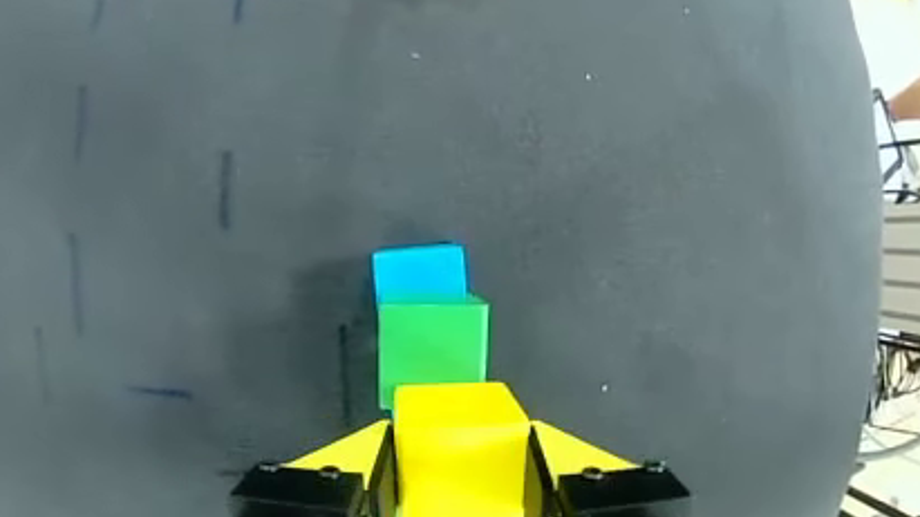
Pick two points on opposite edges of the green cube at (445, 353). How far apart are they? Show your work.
True span ~ 2.9 cm
Edges: (381, 353), (486, 353)
Span in pixels = 486 - 381 = 105 px
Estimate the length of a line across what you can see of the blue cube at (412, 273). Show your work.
True span ~ 3.0 cm
Edges: (375, 276), (464, 270)
Span in pixels = sqrt((464 - 375)**2 + (276 - 270)**2) = 89 px
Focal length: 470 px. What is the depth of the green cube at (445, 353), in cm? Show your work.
Distance from the camera = focal length * true span / span in pixels = 470 * 2.9 / 105 = 13.0 cm
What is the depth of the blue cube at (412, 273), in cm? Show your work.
Distance from the camera = focal length * true span / span in pixels = 470 * 3.0 / 89 = 15.8 cm
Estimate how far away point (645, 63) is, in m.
0.20
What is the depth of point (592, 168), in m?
0.19
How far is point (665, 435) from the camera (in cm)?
20.0
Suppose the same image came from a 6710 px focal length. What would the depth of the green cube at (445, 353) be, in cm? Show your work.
Distance from the camera = focal length * true span / span in pixels = 6710 * 2.9 / 105 = 185.3 cm
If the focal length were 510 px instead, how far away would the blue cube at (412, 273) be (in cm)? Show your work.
Distance from the camera = focal length * true span / span in pixels = 510 * 3.0 / 89 = 17.2 cm
